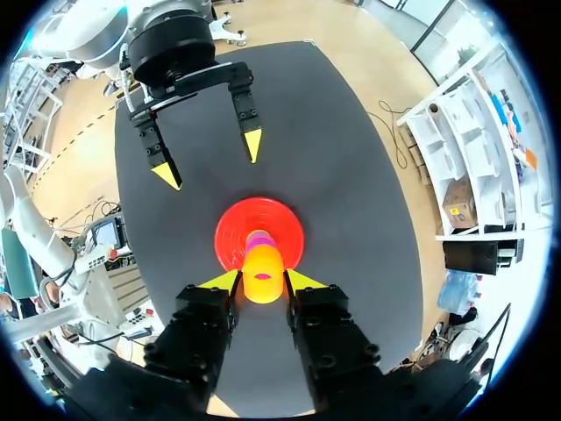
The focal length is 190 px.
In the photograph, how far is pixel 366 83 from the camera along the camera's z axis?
120.4cm

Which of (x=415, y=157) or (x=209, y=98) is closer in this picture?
(x=209, y=98)

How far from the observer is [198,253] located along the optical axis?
348 mm

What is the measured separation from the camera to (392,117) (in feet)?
3.876

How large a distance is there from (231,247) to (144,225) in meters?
0.215

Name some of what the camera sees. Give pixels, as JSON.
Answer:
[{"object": "orange cylinder", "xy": [262, 274]}]

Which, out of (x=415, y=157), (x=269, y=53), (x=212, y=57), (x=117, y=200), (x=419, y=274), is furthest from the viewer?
(x=415, y=157)

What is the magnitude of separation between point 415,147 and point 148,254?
1725 mm

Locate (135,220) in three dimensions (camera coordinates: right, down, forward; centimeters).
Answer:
(-31.0, 3.6, 34.7)

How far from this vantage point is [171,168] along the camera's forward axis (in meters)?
0.177

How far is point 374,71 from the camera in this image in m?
1.231

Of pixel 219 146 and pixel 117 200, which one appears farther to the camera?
pixel 117 200

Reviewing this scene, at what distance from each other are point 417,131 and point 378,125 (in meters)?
0.343

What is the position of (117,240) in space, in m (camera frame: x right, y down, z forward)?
(-0.758, 0.179, 0.679)

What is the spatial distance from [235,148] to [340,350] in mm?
380

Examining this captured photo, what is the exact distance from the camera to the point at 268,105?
0.386 m

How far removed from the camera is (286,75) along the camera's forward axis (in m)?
0.397

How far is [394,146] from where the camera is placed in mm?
1153
